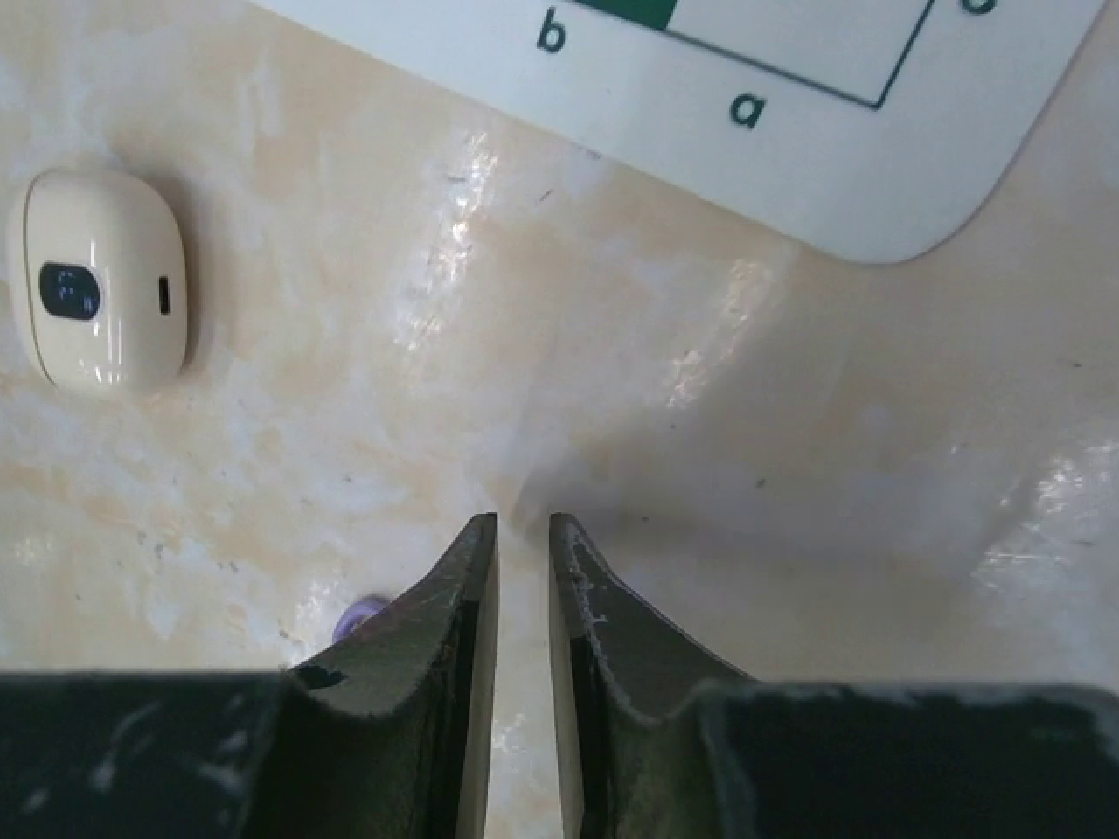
Width of the charging case please. Tell me briefly.
Probably around 4.1 cm.
